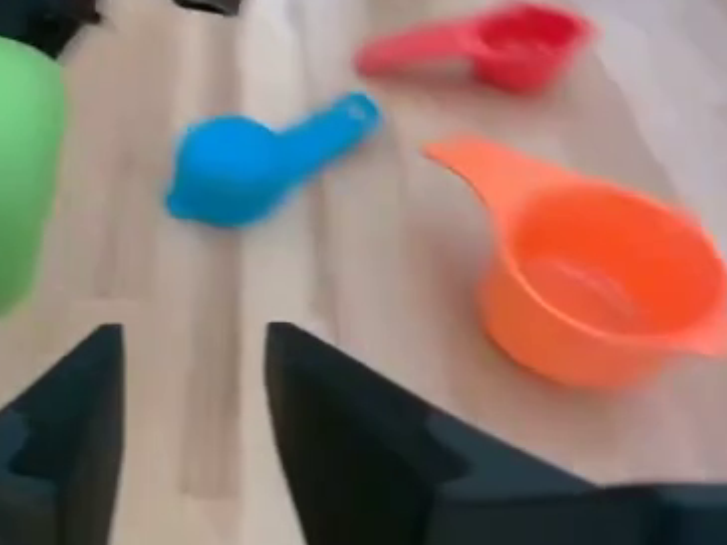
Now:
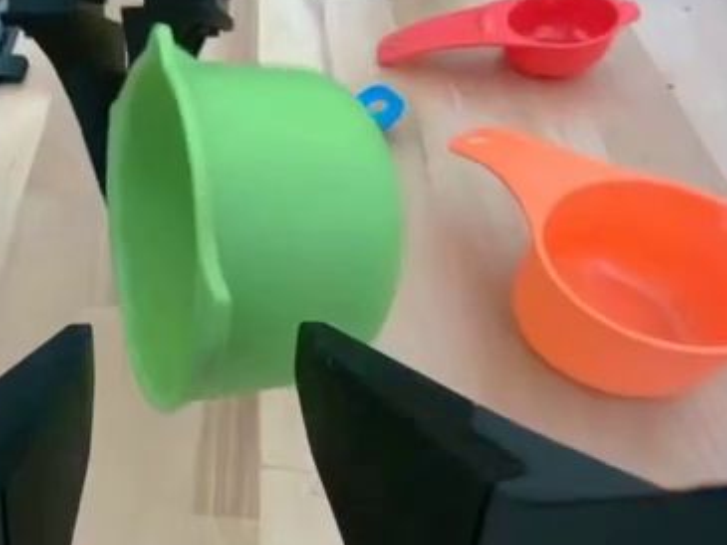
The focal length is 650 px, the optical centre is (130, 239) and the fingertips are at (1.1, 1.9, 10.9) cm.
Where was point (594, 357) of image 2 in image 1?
[552, 349]
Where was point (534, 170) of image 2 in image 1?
[500, 175]
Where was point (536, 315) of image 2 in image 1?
[499, 311]
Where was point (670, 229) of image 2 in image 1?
[621, 232]
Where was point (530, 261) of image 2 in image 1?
[495, 261]
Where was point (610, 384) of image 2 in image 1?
[566, 375]
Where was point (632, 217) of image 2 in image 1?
[588, 221]
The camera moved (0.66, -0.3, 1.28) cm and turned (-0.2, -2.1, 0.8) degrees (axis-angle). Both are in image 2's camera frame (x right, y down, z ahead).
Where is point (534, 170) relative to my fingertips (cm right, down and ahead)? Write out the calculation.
In image 1: (500, 175)
Lens distortion: small
Without the rotation = (500, 175) rotated by (0.2, 2.1, -0.8) degrees = (531, 166)
Shift in y = 166 - 170 = -4 px, too small to triangulate
Depth ≈ 27.9 cm
Right of the camera ≈ 17.6 cm
Down from the camera ≈ -3.0 cm
Offset = (right, down, depth) - fingertips = (17.6, -3.0, 27.9) - (1.1, 1.9, 10.9) = (16.5, -4.9, 17.0) cm
Between the fingers? no
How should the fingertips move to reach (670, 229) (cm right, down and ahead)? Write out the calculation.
In image 1: (621, 232)
Lens distortion: small, but there's too little parallax to triangulate reliably
Depth ≈ 26.7 cm
Right of the camera ≈ 22.5 cm
Down from the camera ≈ -0.4 cm
Offset = (right, down, depth) - fingertips = (22.5, -0.4, 26.7) - (1.1, 1.9, 10.9) = (21.4, -2.3, 15.8) cm
Between the fingers? no
